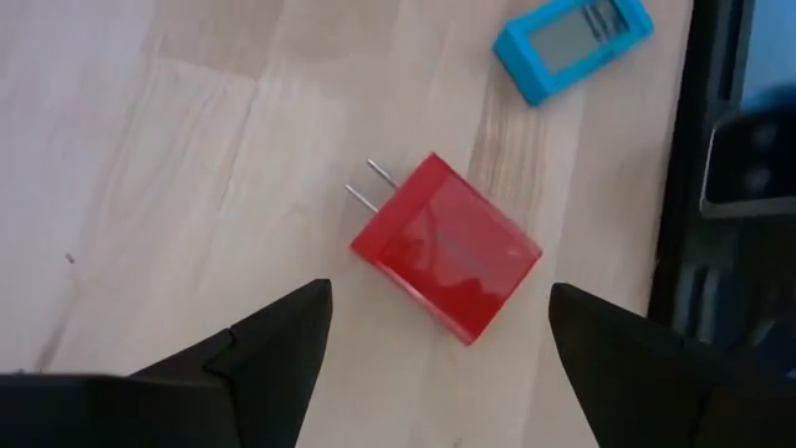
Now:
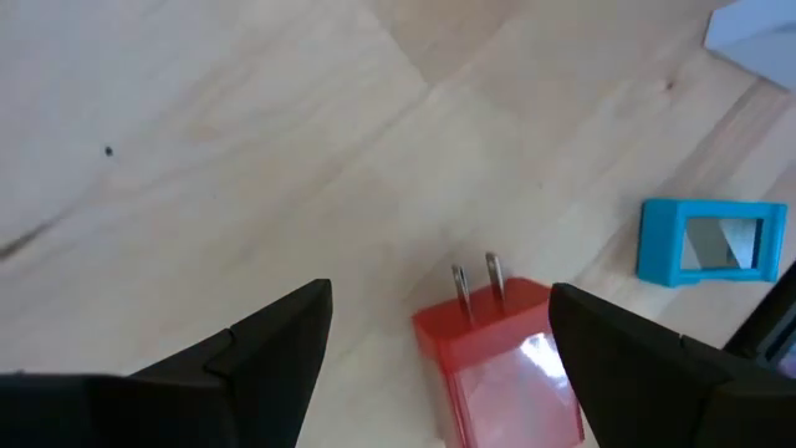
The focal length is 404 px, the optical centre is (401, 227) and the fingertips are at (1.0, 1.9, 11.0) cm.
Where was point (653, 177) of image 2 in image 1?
[486, 25]
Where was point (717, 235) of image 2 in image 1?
[577, 27]
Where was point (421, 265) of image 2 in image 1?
[334, 206]
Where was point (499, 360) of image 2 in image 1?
[416, 223]
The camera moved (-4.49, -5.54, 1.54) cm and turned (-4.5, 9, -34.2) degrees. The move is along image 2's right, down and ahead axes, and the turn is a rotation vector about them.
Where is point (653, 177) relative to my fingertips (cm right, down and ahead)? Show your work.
Same point in image 1: (486, 25)
Lens distortion: small
Corrected for the turn = (486, 25) rotated by (4.5, -9, 34.2) degrees = (533, 61)
Shift in x = 533 - 653 = -120 px
Pixels from centre = 533 - 401 = 132 px
Depth = (focal length · move right - pixels from centre · move ahead) / shift = (404 · (-4.49) - 132 · 1.54) / (-120) = (-1813.96 - 203.28) / (-120) = -2017.24 / (-120) = 16.8 cm
Right of the camera = (x - centre x) · depth / focal length = (653 - 401) · 16.8 / 404 = 10.5 cm
Down from the camera = (y - centre y) · depth / focal length = (177 - 227) · 16.8 / 404 = -2.1 cm
Offset = (right, down, depth) - fingertips = (10.5, -2.1, 16.8) - (1.0, 1.9, 11.0) = (9.5, -4.0, 5.8) cm
Between the fingers? no
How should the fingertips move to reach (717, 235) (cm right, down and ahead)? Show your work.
Same point in image 1: (577, 27)
Lens distortion: small
Corrected for the turn = (577, 27) rotated by (4.5, -9, 34.2) degrees = (598, 116)
Shift in x = 598 - 717 = -119 px
Pixels from centre = 598 - 401 = 197 px
Depth = (focal length · move right - pixels from centre · move ahead) / shift = (404 · (-4.49) - 197 · 1.54) / (-119) = (-1813.96 - 303.38) / (-119) = -2117.34 / (-119) = 17.8 cm
Right of the camera ≈ 14.1 cm
Down from the camera ≈ 0.4 cm
Offset = (right, down, depth) - fingertips = (14.1, 0.4, 17.8) - (1.0, 1.9, 11.0) = (13.1, -1.5, 6.8) cm
Between the fingers? no
